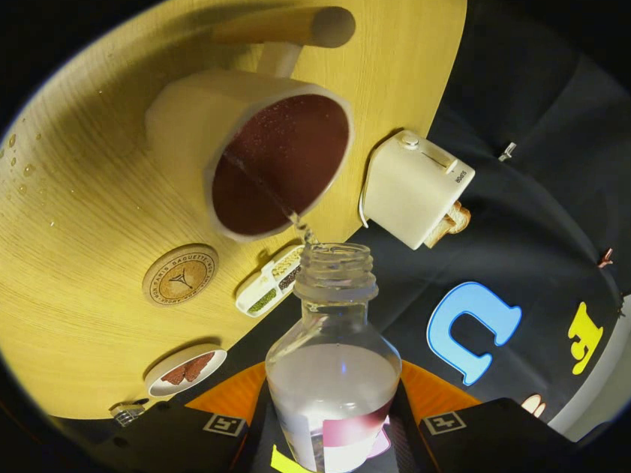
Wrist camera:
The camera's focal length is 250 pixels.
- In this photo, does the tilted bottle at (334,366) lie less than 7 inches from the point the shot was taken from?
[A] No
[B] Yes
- B
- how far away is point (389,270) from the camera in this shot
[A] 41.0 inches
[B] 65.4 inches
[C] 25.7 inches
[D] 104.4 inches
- C
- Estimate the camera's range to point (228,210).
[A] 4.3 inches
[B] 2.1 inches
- A
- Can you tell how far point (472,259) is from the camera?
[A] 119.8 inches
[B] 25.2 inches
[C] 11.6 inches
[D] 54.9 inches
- B
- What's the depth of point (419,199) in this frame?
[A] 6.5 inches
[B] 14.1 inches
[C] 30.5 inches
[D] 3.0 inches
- B
